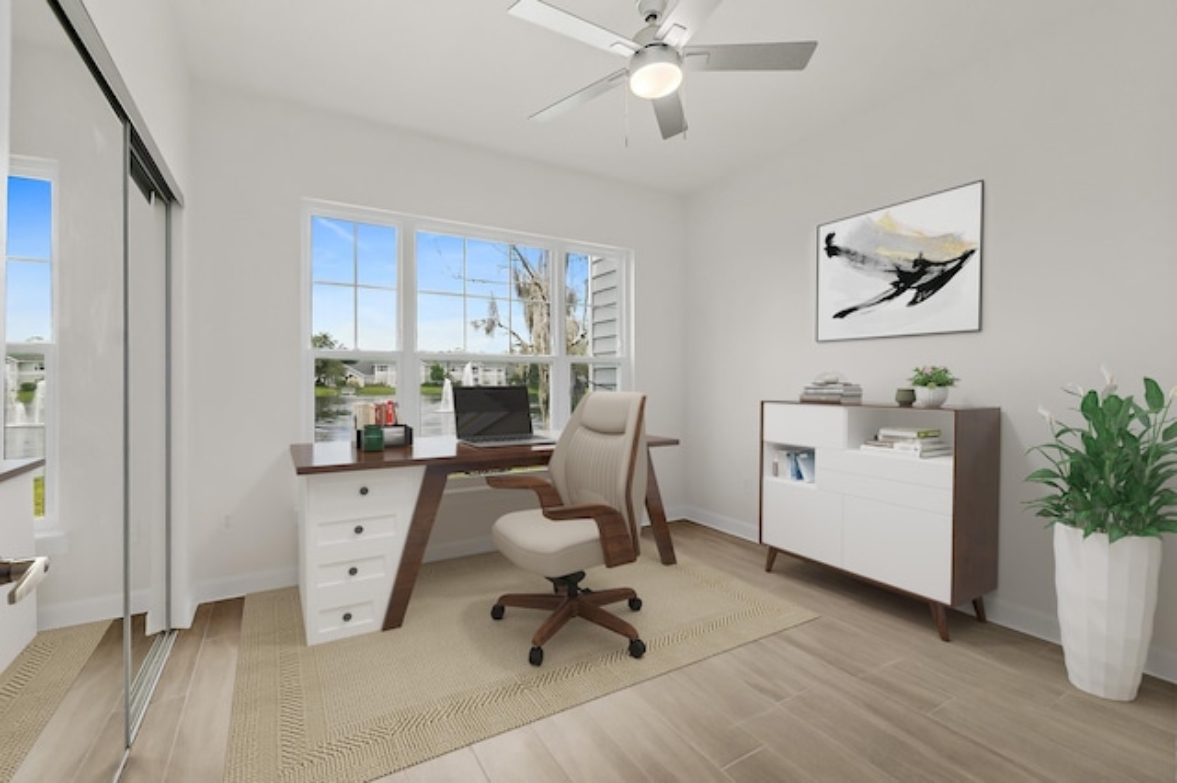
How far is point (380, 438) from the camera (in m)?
2.93
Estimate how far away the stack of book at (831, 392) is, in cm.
317.6
